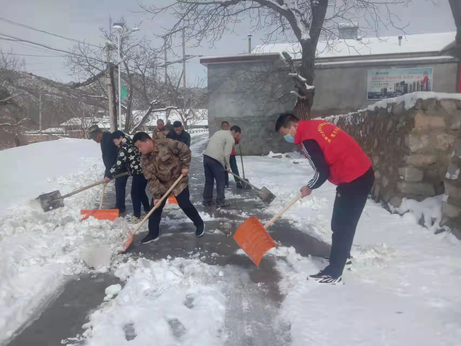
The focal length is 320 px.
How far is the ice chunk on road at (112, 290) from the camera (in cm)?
305.5
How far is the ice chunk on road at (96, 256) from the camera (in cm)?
363.1
